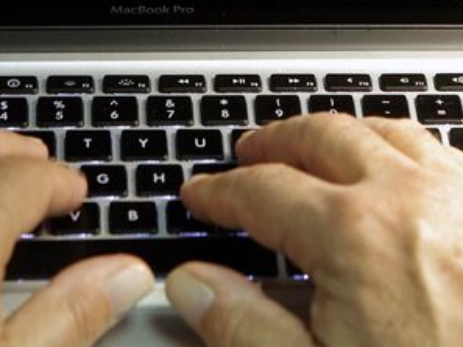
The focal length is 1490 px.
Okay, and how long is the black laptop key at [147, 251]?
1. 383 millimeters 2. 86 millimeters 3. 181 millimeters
2
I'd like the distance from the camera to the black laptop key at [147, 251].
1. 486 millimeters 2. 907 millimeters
1
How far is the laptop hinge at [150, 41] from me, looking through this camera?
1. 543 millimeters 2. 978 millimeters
1
